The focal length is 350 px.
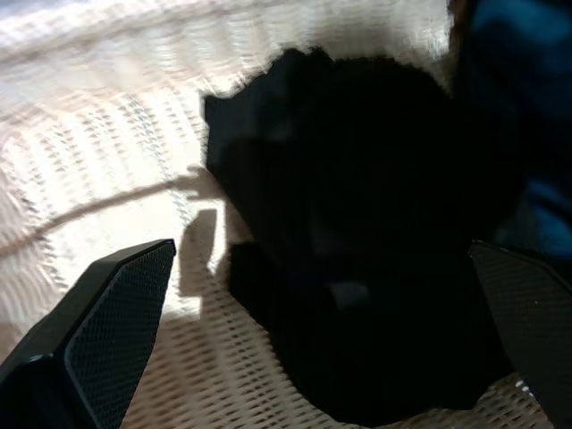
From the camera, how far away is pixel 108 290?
75 millimetres

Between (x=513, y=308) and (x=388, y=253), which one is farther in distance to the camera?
(x=388, y=253)

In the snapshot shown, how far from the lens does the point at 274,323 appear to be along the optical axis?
0.209 metres

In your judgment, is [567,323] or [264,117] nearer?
[567,323]

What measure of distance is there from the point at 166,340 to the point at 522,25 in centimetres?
27.8

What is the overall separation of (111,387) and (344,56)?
0.210 metres

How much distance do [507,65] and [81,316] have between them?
0.849ft

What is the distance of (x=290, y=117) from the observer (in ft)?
0.681

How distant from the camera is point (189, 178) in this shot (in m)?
0.201

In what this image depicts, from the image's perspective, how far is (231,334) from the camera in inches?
8.08

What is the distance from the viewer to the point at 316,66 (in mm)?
210

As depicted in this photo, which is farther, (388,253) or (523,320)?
(388,253)

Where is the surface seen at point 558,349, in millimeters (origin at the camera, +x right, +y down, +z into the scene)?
(59, 28, 75)

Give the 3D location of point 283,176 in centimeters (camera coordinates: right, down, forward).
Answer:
(0.0, -2.4, 20.1)

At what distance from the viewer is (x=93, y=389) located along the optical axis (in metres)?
0.068

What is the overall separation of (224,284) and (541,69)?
0.228 meters

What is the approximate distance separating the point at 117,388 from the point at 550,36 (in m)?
0.270

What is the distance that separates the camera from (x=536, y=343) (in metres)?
0.081

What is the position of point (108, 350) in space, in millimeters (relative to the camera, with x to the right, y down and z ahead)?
(-37, 28, 75)

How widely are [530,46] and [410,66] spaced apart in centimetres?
6.8

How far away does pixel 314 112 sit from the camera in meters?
0.208
